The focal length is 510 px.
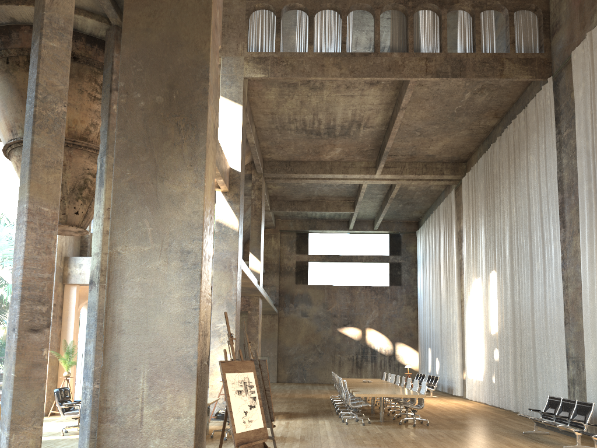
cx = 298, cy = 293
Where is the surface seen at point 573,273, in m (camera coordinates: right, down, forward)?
(6.43, -0.45, 11.97)

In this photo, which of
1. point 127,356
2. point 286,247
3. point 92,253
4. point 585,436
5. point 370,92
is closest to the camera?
point 127,356

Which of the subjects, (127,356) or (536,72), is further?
(536,72)

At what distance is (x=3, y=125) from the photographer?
817 centimetres

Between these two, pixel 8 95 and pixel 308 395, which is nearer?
pixel 8 95

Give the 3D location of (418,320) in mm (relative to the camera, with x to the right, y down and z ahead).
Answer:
(6669, 1514, 28520)

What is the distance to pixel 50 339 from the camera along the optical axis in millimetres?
12692

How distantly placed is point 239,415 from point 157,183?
284cm

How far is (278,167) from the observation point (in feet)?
67.8

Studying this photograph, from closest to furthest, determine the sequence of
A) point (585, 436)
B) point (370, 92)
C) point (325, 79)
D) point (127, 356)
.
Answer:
point (127, 356)
point (585, 436)
point (325, 79)
point (370, 92)

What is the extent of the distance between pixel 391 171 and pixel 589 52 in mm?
9846

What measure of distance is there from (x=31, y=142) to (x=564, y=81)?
12.3 m

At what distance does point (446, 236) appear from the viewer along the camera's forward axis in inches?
895

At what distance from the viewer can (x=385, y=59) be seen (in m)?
13.4

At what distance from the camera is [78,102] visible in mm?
7979

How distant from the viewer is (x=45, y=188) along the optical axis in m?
5.32

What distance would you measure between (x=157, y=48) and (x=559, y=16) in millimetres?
11374

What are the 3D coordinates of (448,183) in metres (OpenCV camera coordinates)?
(6.27, -4.58, 21.38)

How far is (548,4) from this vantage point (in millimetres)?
13438

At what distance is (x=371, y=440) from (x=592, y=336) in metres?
5.22

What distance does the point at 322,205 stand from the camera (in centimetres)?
2599

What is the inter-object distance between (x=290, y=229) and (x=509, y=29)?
696 inches

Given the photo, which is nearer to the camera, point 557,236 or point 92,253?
point 92,253
